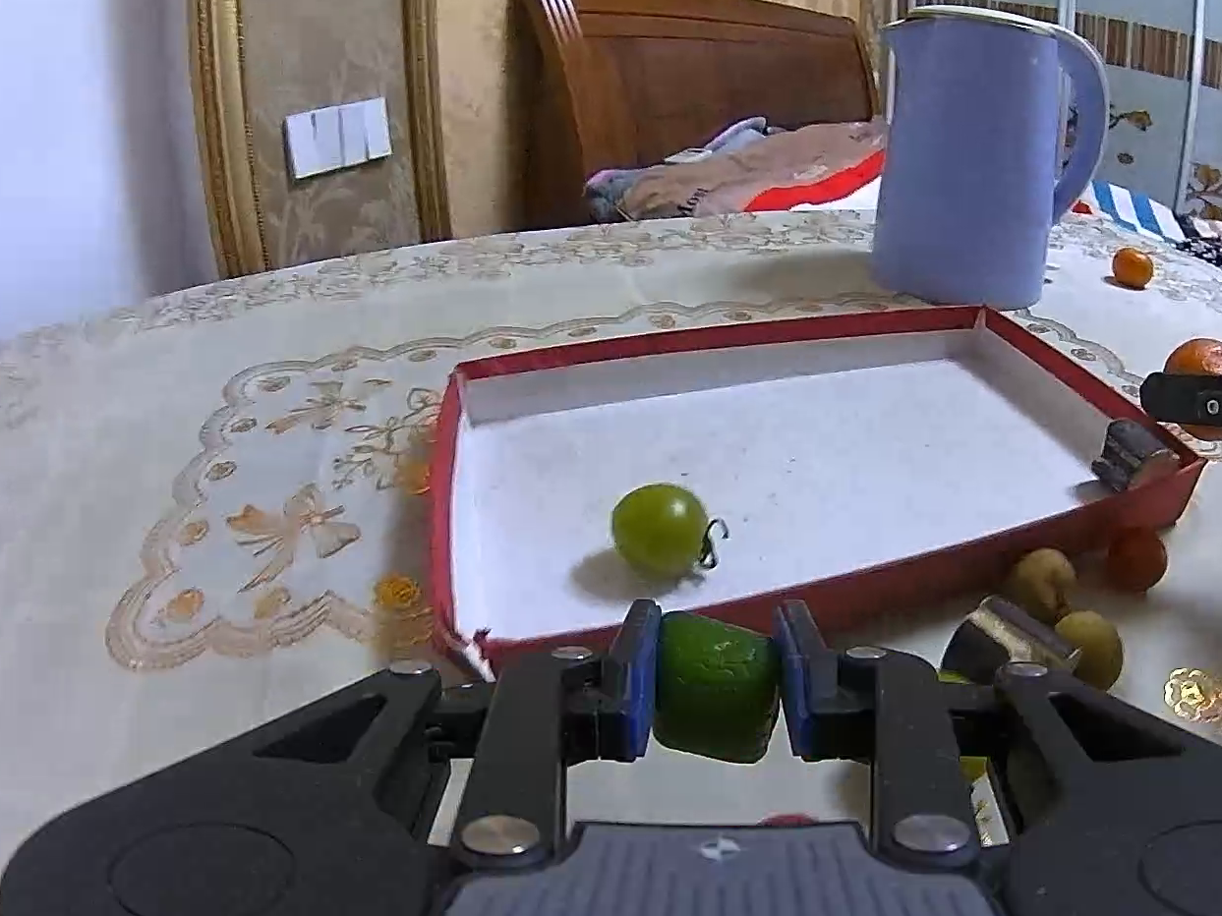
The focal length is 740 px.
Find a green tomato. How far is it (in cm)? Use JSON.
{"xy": [662, 522], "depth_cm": 25.8}
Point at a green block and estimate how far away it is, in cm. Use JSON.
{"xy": [716, 699], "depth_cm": 12.3}
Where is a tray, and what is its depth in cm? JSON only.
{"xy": [885, 459], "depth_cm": 34.4}
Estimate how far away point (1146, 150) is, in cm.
294.1
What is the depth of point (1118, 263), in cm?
62.3
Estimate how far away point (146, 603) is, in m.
0.23
